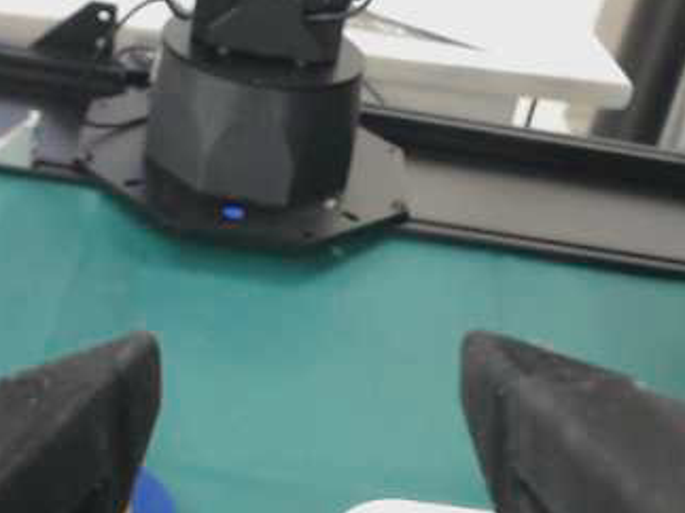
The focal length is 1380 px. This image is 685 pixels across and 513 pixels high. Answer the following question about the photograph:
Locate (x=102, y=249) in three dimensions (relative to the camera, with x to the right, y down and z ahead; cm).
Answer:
(-13.5, -0.4, 77.2)

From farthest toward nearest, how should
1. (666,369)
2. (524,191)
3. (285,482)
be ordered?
1. (524,191)
2. (666,369)
3. (285,482)

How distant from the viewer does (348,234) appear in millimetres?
827

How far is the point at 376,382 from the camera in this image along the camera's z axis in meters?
0.704

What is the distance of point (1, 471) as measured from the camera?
10.1 cm

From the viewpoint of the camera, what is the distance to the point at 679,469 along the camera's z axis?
10.2 cm

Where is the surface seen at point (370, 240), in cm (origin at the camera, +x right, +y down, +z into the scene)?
(1.7, -1.0, 84.7)

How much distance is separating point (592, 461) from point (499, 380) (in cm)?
3.1

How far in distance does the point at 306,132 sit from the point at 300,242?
0.067 metres

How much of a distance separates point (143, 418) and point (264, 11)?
677mm

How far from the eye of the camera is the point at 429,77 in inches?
56.74

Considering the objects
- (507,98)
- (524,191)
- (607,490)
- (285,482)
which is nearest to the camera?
(607,490)

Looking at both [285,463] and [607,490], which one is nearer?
[607,490]

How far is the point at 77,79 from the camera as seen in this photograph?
0.970 m

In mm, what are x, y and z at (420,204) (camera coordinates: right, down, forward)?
(52, -34, 914)

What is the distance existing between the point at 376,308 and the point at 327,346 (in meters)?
0.056

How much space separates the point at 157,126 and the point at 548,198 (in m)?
0.286

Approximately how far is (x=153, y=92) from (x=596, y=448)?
0.759 m

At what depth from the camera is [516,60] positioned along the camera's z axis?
1496 millimetres

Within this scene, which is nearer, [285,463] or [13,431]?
[13,431]

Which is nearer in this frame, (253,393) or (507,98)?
(253,393)

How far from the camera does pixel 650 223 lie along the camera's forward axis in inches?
37.79

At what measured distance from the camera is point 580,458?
11.2 cm
